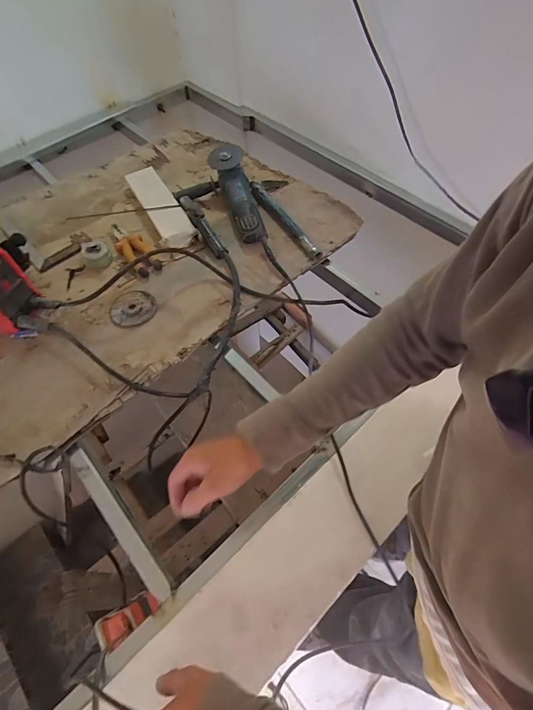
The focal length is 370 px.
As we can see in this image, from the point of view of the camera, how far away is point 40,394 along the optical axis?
0.675 m

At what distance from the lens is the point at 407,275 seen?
1.079m

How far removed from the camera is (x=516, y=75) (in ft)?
3.068

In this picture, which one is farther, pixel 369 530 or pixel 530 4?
pixel 530 4

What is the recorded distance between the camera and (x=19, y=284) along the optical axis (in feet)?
2.327

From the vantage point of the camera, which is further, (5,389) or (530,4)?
(530,4)

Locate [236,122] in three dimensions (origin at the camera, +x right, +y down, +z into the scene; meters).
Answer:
(-0.096, -0.750, 1.184)

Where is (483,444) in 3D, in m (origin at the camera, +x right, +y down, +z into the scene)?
(0.171, 0.071, 0.289)

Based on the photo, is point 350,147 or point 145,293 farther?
point 350,147

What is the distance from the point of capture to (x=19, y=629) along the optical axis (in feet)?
6.146

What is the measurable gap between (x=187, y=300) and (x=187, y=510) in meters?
0.457

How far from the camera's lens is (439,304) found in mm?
365

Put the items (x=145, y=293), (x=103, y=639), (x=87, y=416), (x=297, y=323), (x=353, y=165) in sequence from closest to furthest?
(x=103, y=639), (x=87, y=416), (x=145, y=293), (x=353, y=165), (x=297, y=323)

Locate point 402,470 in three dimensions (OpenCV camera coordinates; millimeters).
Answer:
(221, 186, 593)

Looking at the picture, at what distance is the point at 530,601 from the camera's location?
0.657 feet

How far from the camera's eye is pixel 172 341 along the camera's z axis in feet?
2.398

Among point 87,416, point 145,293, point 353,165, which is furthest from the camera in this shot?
point 353,165

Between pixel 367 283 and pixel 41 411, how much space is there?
88.6 centimetres

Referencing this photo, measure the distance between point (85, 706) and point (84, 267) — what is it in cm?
74.6

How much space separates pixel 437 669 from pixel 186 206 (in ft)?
3.059

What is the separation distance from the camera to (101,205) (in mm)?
900

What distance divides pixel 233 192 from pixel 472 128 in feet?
2.213

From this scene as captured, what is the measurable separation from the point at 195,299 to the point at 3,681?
2.238 metres
